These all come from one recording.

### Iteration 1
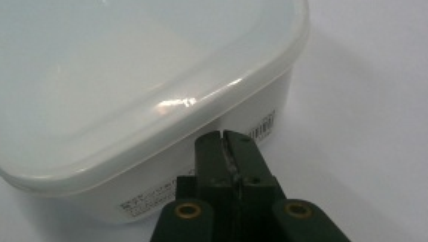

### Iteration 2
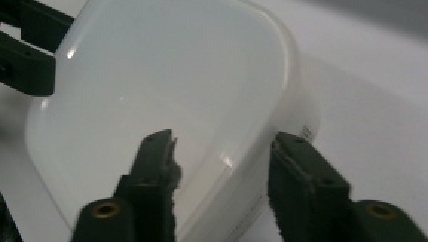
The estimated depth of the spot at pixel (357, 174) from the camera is 168mm.
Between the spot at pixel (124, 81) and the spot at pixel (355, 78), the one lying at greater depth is the spot at pixel (355, 78).
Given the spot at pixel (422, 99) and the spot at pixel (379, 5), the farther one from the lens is the spot at pixel (379, 5).
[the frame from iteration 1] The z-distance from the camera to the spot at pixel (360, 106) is 161mm.
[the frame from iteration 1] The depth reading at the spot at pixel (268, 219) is 72mm.
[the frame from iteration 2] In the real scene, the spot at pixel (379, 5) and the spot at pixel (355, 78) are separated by 62mm, point to point.
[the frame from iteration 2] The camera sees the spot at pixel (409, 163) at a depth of 164mm.
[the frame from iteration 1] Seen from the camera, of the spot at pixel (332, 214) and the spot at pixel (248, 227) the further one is the spot at pixel (332, 214).
